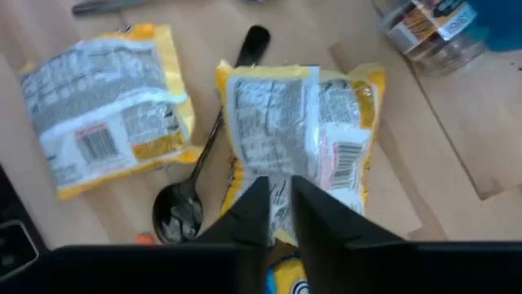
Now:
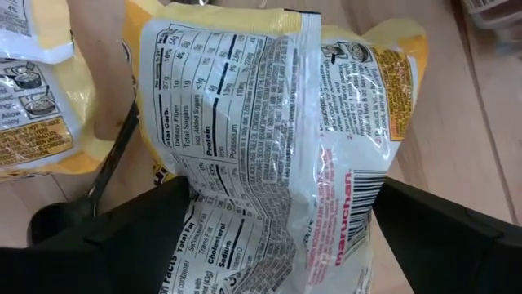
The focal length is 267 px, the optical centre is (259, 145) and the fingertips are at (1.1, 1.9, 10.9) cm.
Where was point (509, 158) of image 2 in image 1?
[455, 136]
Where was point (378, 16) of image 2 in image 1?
[356, 62]
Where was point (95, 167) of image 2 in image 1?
[194, 160]
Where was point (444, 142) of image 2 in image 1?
[409, 132]
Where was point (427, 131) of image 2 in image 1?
[398, 126]
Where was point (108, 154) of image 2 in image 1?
[201, 153]
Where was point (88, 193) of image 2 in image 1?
[189, 177]
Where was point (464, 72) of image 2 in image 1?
[414, 87]
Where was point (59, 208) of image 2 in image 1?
[173, 187]
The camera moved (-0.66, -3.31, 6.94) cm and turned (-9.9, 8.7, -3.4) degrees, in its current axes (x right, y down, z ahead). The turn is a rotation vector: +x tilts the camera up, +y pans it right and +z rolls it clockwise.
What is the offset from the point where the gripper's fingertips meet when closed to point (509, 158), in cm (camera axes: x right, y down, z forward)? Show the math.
Match in image 1: (455, 136)
Lens distortion: small
Corrected for the turn = (455, 136) rotated by (9.9, -8.7, 3.4) degrees = (402, 102)
Shift in x = 402 - 509 = -107 px
Pixels from centre = 402 - 259 = 143 px
Depth = (focal length * move right - pixels from centre * move ahead) / shift = (267 * (-0.66) - 143 * 6.94) / (-107) = (-176.22 - 992.42) / (-107) = -1168.64 / (-107) = 10.9 cm
Right of the camera ~ 10.4 cm
Down from the camera ~ 0.5 cm
Offset = (right, down, depth) - fingertips = (10.4, 0.5, 10.9) - (1.1, 1.9, 10.9) = (9.3, -1.4, 0.0) cm
Between the fingers? no
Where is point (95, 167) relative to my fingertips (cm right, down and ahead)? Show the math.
Match in image 1: (194, 160)
Lens distortion: small
Corrected for the turn = (194, 160) rotated by (9.9, -8.7, 3.4) degrees = (149, 108)
Shift in y = 108 - 167 = -59 px
Pixels from centre = 108 - 145 = -37 px
Depth = (focal length * move down - pixels from centre * move ahead) / shift = (267 * (-3.31) - (-37) * 6.94) / (-59) = (-883.77 - (-256.78)) / (-59) = -626.99 / (-59) = 10.6 cm
Right of the camera = (x - centre x) * depth / focal length = (95 - 259) * 10.6 / 267 = -6.5 cm
Down from the camera = (y - centre y) * depth / focal length = (167 - 145) * 10.6 / 267 = 0.9 cm
Offset = (right, down, depth) - fingertips = (-6.5, 0.9, 10.6) - (1.1, 1.9, 10.9) = (-7.6, -1.0, -0.3) cm
Between the fingers? no
